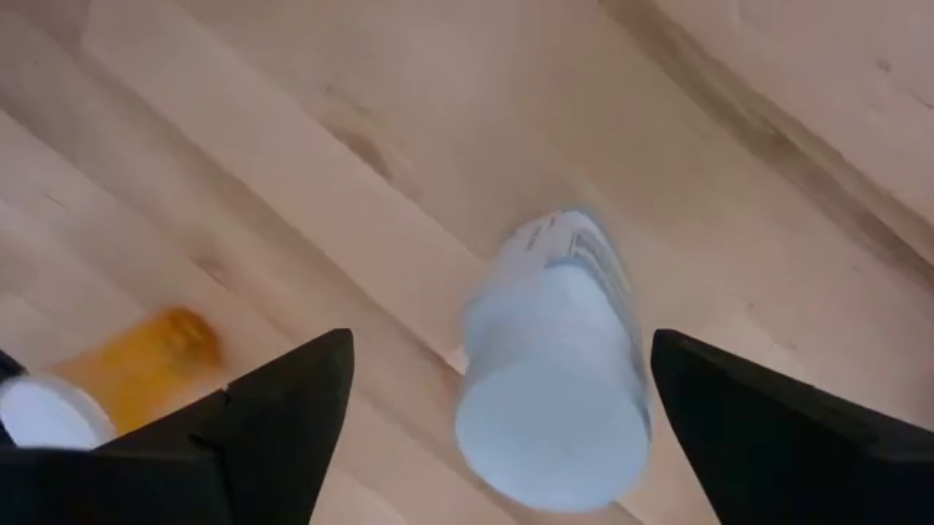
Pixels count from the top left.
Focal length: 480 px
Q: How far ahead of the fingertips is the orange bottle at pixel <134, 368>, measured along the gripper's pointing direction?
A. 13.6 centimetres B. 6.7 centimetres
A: B
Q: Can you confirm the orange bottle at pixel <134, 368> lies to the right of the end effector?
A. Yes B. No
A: B
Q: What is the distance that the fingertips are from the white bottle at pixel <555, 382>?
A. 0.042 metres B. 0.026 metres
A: B
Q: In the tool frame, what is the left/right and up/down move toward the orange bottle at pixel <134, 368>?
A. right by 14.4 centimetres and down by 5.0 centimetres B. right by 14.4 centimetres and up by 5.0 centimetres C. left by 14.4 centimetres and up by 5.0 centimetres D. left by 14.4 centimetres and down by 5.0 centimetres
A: D
